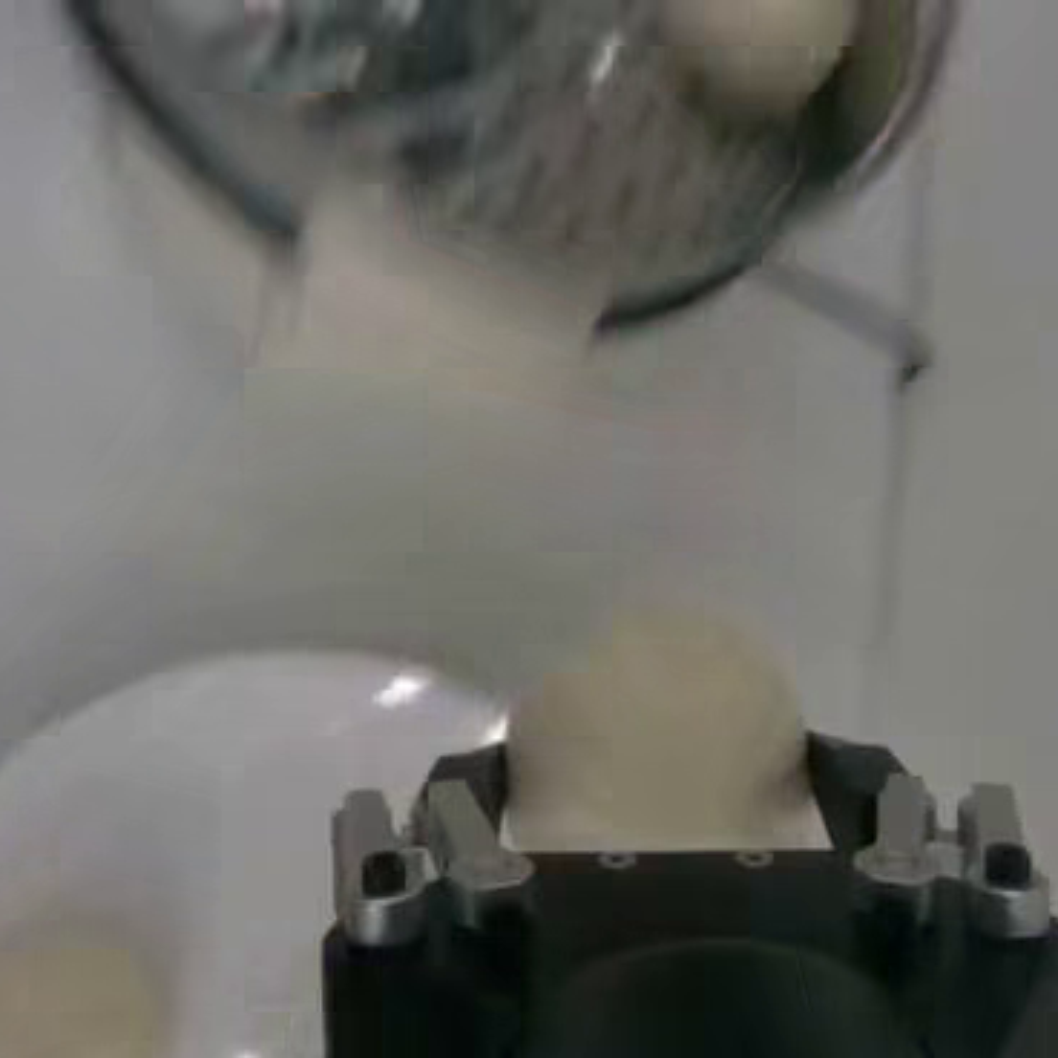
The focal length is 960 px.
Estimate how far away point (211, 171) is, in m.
0.279
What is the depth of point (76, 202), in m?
0.405
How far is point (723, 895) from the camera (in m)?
0.155
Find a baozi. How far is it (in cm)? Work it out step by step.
Pixel: (656, 734)
Endpoints: (510, 728), (803, 728)
Size in the image = 803 - 510 = 293 px
True size ≈ 7.1 cm
Distance from the camera = focal length · true size / size in the image = 960 · 7.1 / 293 = 23.3 cm
